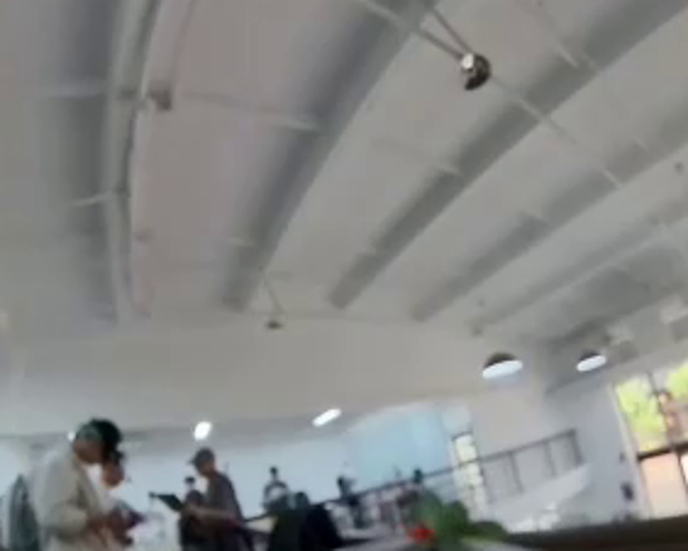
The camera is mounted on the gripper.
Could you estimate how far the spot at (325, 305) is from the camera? That's 5.01 m.
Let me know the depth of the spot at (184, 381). 4.04 m from the camera.
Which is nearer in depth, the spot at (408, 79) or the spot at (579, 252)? Closer: the spot at (408, 79)
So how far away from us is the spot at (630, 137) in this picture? I'd estimate 2.85 m.
